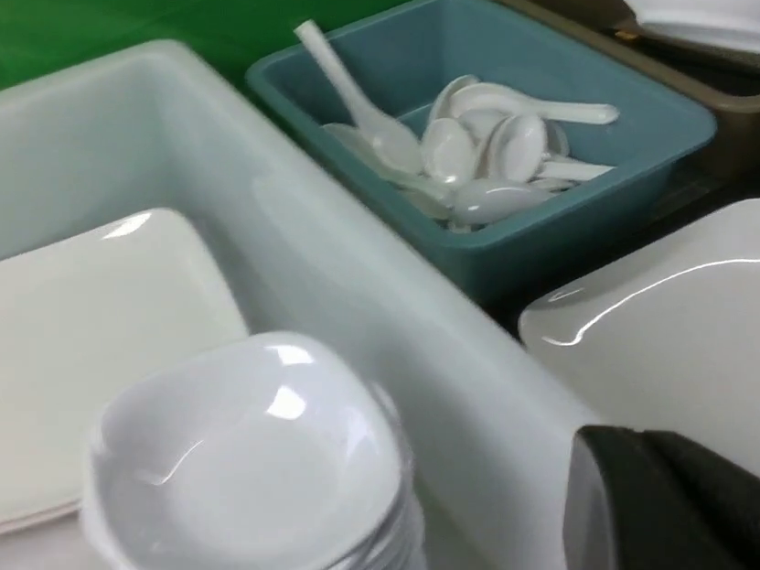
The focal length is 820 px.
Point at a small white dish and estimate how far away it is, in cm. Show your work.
Position in the image: (246, 461)
Edge pixels: (84, 529), (387, 416)
Size in pixels = √((387 − 84)² + (529 − 416)²) = 323 px
True size ≈ 12.9 cm
Distance = focal length × true size ÷ size in pixels = 820 × 12.9 ÷ 323 = 32.7 cm
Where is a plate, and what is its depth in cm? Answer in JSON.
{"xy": [726, 340], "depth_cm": 51.5}
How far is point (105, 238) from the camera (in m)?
0.647
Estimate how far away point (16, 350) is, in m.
0.590
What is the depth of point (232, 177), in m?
0.575
